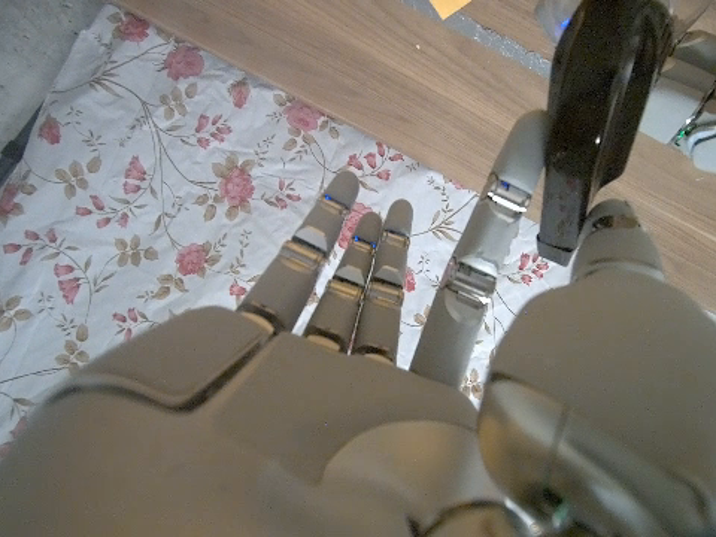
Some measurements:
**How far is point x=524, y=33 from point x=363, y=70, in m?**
approximately 0.211 m

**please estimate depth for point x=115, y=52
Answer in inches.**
approximately 24.0 in

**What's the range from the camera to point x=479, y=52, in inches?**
approximately 12.7 in

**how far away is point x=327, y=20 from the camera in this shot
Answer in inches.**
approximately 15.6 in

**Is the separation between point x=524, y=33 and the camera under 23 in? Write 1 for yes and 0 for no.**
1

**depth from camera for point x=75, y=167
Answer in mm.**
approximately 584 mm

